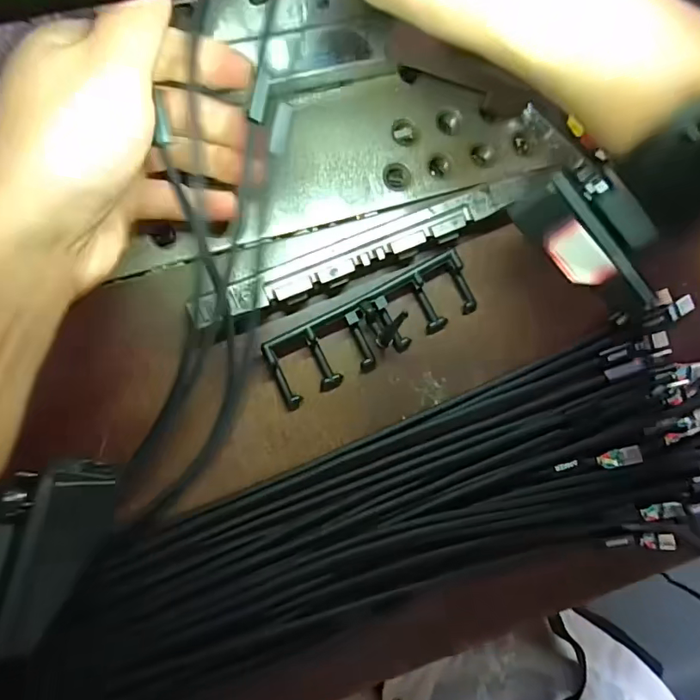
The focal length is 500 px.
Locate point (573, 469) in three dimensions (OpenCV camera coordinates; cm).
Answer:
(11.2, 6.0, 25.3)

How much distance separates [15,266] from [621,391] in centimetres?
26.9

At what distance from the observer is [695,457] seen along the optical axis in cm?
27.4

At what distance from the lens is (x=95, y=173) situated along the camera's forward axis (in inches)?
6.21

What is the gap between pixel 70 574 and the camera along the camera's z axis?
187mm

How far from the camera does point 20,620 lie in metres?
0.178

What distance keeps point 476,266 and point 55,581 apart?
23.1 centimetres

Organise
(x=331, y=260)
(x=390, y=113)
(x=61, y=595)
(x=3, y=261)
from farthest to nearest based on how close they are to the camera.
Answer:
(x=390, y=113) > (x=331, y=260) > (x=61, y=595) > (x=3, y=261)

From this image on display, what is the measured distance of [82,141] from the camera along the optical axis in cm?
15.4

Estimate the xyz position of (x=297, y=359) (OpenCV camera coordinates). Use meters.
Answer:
(-0.026, 0.005, 0.252)

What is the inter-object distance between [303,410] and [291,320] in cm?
4.6

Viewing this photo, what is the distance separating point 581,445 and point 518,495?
1.62 inches

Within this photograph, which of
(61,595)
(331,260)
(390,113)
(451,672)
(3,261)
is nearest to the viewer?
(3,261)

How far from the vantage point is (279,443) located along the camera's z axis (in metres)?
0.251

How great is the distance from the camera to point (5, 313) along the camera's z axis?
0.503 feet

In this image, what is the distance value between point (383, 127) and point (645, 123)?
0.135m

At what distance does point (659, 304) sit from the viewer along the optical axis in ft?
0.906

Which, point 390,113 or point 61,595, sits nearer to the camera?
point 61,595

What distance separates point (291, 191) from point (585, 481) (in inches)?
8.19

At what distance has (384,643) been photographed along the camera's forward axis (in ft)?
0.870

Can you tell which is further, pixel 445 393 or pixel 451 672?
pixel 451 672

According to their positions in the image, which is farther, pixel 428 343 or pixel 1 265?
pixel 428 343

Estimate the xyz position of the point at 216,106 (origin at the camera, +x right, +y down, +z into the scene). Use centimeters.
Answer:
(-5.6, -10.2, 21.2)
